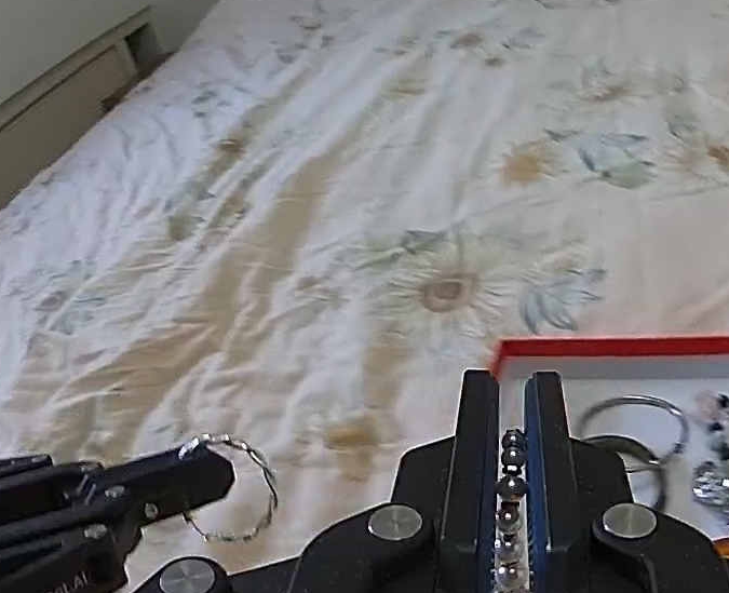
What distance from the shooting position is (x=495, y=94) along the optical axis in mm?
839

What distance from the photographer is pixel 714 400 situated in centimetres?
37.7

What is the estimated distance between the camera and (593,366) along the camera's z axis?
1.388ft

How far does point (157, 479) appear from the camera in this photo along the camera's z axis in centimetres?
21.3

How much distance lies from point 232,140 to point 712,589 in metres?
1.000

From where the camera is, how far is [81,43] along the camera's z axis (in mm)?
2025

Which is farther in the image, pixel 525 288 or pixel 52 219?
pixel 52 219

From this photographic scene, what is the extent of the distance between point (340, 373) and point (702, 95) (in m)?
0.519

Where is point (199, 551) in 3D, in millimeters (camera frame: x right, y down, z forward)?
(-123, 180, 439)

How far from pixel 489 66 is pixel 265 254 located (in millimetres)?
471

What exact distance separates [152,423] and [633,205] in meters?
0.471

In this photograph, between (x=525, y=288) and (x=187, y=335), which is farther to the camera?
(x=187, y=335)

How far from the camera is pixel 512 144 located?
28.35 inches

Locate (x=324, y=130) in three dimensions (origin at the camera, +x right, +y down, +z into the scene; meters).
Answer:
(-0.060, -0.231, 0.918)

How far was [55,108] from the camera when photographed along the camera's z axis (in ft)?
6.404

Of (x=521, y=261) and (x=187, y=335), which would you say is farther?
(x=187, y=335)

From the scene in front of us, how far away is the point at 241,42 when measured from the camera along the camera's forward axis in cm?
151.5

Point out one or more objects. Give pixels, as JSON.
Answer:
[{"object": "dark beaded chain", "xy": [513, 499]}]
